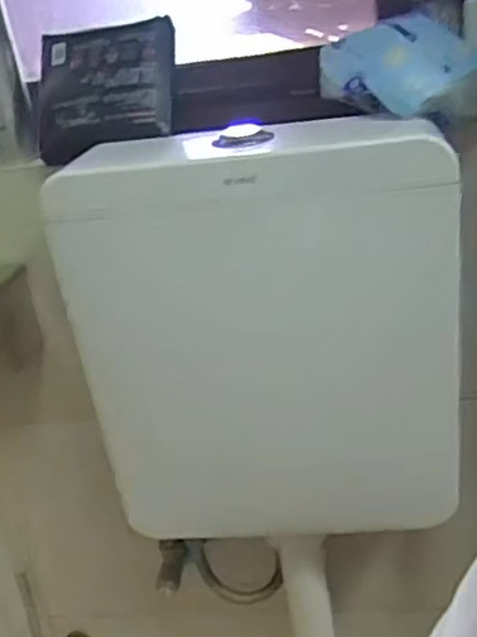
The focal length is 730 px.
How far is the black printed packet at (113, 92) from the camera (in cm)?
74.2
